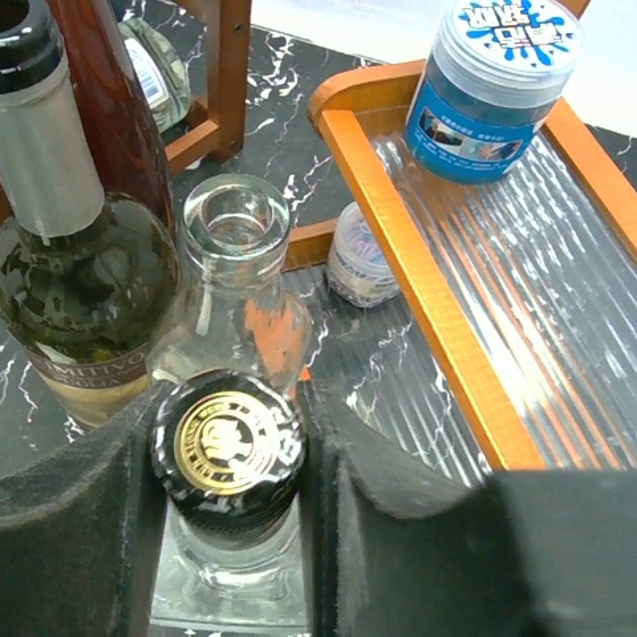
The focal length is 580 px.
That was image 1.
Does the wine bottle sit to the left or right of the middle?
left
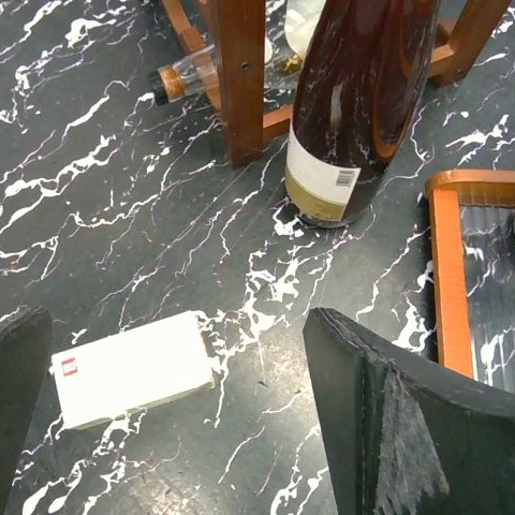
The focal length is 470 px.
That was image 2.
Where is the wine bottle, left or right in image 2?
right
